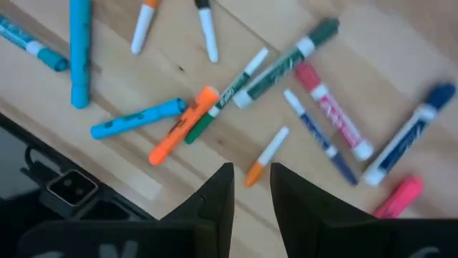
The left/right displacement of the orange marker @ 182,136 relative to the tool tip is 0.065 m left.
From the viewpoint of this photo, the orange marker @ 182,136 is 0.266 m away.
